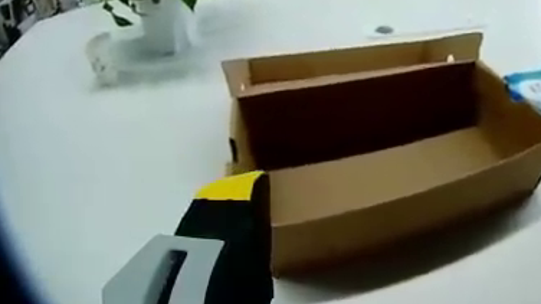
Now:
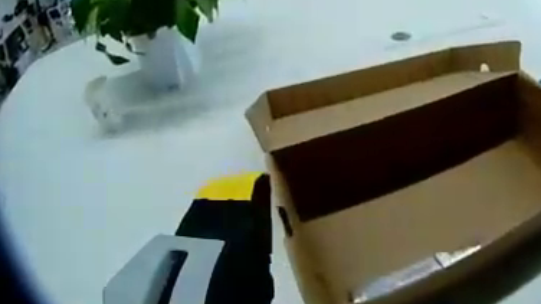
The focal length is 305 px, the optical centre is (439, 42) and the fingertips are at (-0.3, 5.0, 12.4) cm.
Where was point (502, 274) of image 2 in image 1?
[447, 243]
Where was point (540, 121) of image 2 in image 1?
[490, 106]
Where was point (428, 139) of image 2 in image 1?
[383, 110]
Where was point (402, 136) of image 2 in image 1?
[359, 105]
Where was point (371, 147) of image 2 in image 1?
[329, 109]
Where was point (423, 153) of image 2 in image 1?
[379, 124]
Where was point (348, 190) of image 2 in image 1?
[308, 149]
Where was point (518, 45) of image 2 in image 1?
[480, 36]
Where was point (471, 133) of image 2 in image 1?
[427, 113]
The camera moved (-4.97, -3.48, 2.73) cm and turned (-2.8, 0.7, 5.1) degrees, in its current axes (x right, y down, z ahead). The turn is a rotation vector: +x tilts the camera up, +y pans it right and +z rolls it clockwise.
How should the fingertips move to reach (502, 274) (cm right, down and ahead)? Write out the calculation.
Same point in image 1: (447, 243)
Lens distortion: too large to triangulate
Estimated depth ≈ 21.3 cm
Right of the camera ≈ 5.7 cm
Down from the camera ≈ 21.1 cm
Offset = (right, down, depth) − fingertips = (5.7, 21.1, 21.3) − (-0.3, 5.0, 12.4) = (6.0, 16.1, 8.9) cm
Between the fingers? no
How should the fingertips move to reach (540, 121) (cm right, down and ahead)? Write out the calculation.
Same point in image 1: (490, 106)
Lens distortion: too large to triangulate
Estimated depth ≈ 33.3 cm
Right of the camera ≈ 11.7 cm
Down from the camera ≈ 9.2 cm
Offset = (right, down, depth) − fingertips = (11.7, 9.2, 33.3) − (-0.3, 5.0, 12.4) = (12.0, 4.2, 20.9) cm
Between the fingers? no
